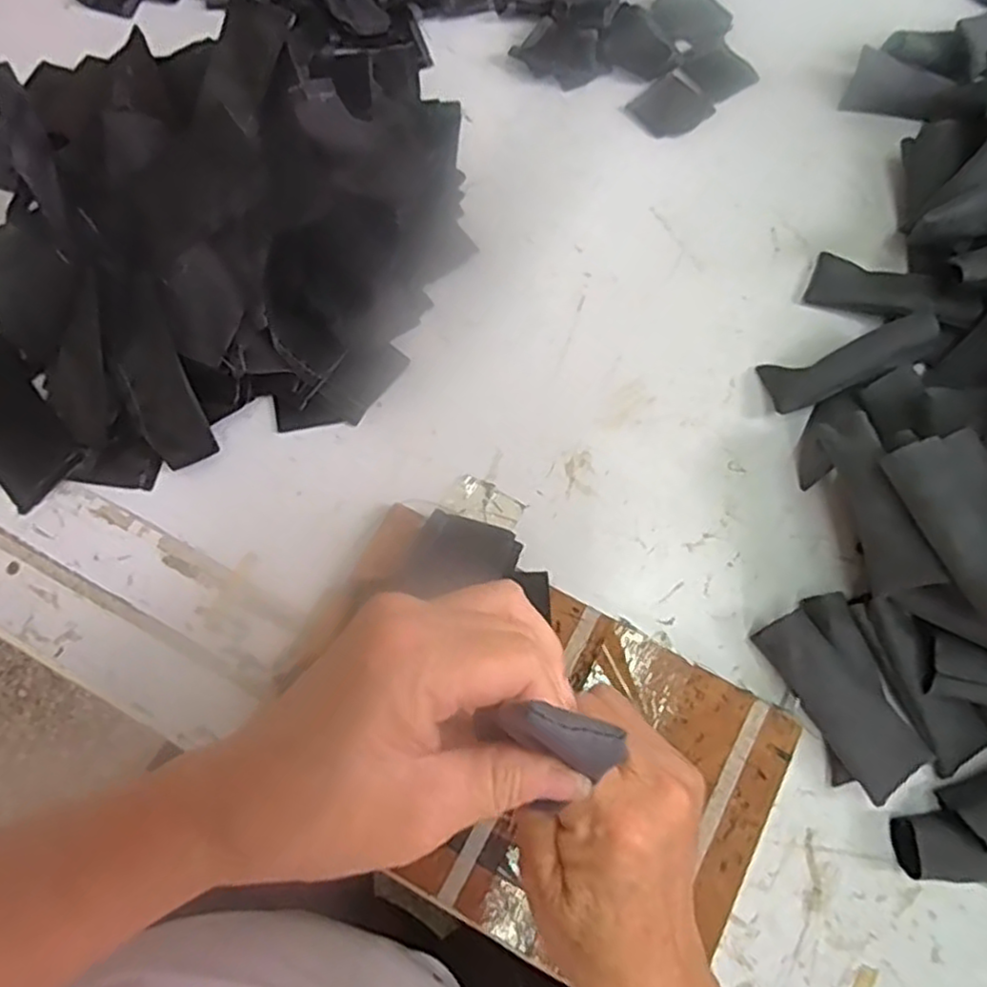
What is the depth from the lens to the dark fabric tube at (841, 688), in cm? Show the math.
Opposite edges: (790, 613), (908, 779)
Actual size parallel to the image plane ~ 11.6 cm
Apparent size = sqrt((908 - 790)**2 + (779 - 613)**2) = 204 px
Focal length ~ 710 px
Distance = focal length * actual size / apparent size = 710 * 11.6 / 204 = 40.4 cm
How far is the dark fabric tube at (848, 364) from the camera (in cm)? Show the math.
Opposite edges: (766, 391), (940, 331)
Actual size parallel to the image plane ~ 11.8 cm
Apparent size = sqrt((940 - 766)**2 + (391 - 331)**2) = 184 px
Distance = focal length * actual size / apparent size = 710 * 11.8 / 184 = 45.5 cm
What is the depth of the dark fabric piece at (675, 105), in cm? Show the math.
Opposite edges: (644, 130), (695, 87)
Actual size parallel to the image plane ~ 5.2 cm
Apparent size = sqrt((695 - 644)**2 + (130 - 87)**2) = 67 px
Distance = focal length * actual size / apparent size = 710 * 5.2 / 67 = 55.1 cm
